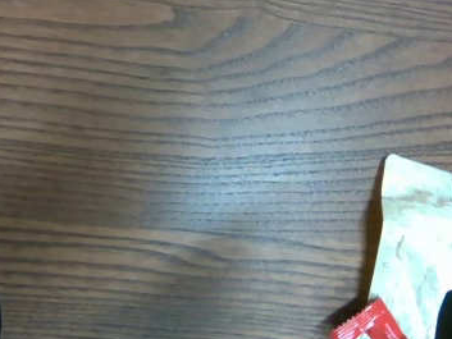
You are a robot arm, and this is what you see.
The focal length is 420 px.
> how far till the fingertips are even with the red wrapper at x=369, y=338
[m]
approx. 0.081 m
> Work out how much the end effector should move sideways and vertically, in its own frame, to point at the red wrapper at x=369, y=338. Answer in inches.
3.2 in right and 3.9 in down
